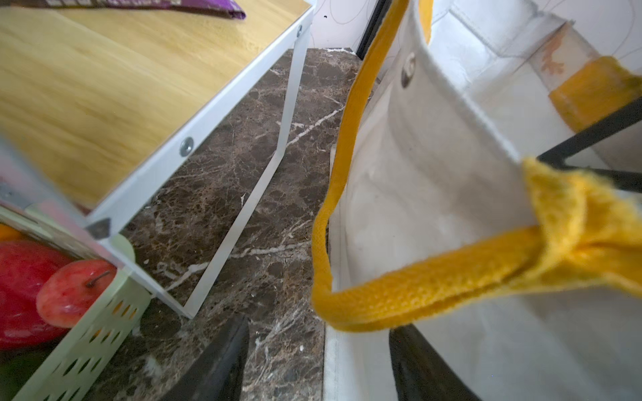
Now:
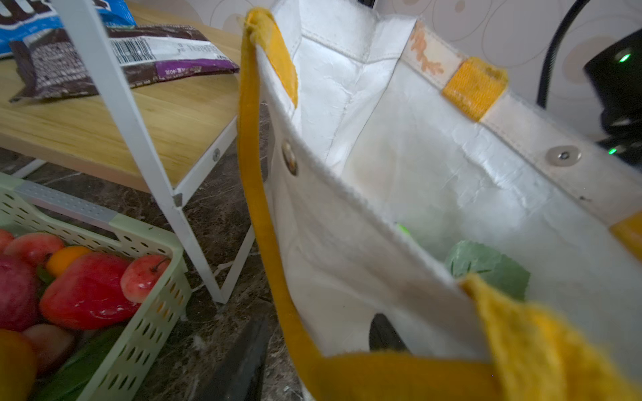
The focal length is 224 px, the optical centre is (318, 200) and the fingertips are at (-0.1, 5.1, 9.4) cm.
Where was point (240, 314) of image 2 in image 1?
[209, 333]
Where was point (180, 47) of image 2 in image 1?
out of view
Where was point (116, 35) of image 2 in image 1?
out of view
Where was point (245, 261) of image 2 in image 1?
[223, 265]
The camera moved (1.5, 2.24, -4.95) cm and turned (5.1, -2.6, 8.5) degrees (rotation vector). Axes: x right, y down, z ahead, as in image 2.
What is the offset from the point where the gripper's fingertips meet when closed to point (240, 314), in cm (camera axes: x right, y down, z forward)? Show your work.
Same point in image 1: (209, 333)
Lens distortion: small
Corrected for the turn = (209, 333) rotated by (-5.1, 2.6, -8.5) degrees = (238, 373)
Disparity in y = 373 − 314 = 59 px
Pixels from centre = 373 − 200 = 173 px
Depth = (focal length × move down − pixels from centre × move ahead) ÷ disparity = (224 × 2.24 − 173 × (-4.95)) ÷ 59 = (501.76 − (-856.35)) ÷ 59 = 1358.11 ÷ 59 = 23.0 cm
Right of the camera ≈ -8.0 cm
Down from the camera ≈ 11.0 cm
From the fingertips = (right, down, depth) − fingertips = (-8.0, 11.0, 23.0) − (-0.1, 5.1, 9.4) = (-7.9, 5.9, 13.6) cm
Between the fingers? no
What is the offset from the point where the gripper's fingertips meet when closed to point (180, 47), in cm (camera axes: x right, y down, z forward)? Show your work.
Same point in image 1: out of view, so can't triangulate
Estimated depth ≈ 16.1 cm
Right of the camera ≈ -9.9 cm
Down from the camera ≈ -10.3 cm
From the fingertips = (right, down, depth) − fingertips = (-9.9, -10.3, 16.1) − (-0.1, 5.1, 9.4) = (-9.8, -15.4, 6.7) cm
Between the fingers? no
